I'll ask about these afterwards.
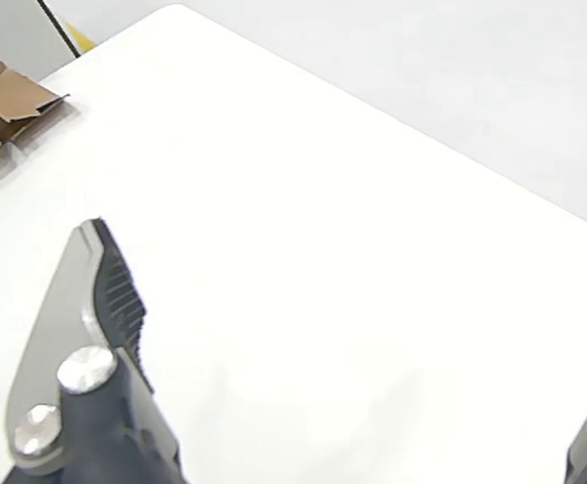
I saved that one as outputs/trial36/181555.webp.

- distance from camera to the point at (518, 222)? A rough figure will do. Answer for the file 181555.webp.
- 359 mm
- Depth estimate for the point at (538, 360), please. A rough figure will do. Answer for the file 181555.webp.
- 300 mm
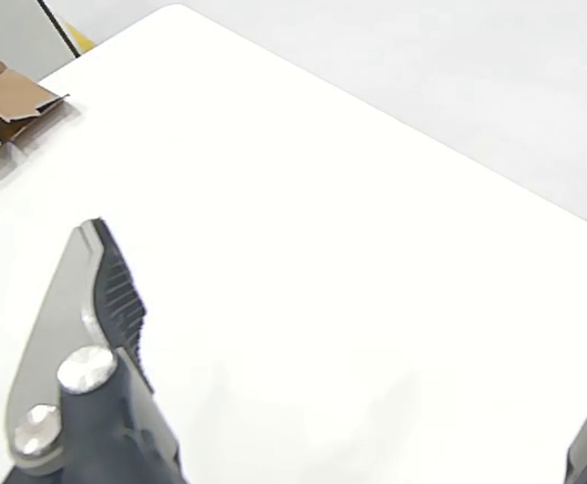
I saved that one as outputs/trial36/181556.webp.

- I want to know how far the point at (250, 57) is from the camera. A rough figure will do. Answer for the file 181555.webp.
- 595 mm
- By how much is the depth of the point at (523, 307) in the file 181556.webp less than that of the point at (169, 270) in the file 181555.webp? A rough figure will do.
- 135 mm
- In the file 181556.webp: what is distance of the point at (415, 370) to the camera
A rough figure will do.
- 328 mm
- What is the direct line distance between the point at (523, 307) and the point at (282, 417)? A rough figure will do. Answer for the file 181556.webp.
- 166 mm
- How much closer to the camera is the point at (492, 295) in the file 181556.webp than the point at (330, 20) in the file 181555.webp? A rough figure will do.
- 1494 mm
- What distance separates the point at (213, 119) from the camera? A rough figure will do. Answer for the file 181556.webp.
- 553 mm
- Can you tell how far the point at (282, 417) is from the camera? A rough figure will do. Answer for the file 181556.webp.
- 347 mm
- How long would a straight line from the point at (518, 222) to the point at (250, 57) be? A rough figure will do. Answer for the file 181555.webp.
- 371 mm
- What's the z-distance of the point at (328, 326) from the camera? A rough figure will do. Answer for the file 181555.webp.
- 373 mm
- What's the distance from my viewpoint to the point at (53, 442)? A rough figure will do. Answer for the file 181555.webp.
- 89 mm
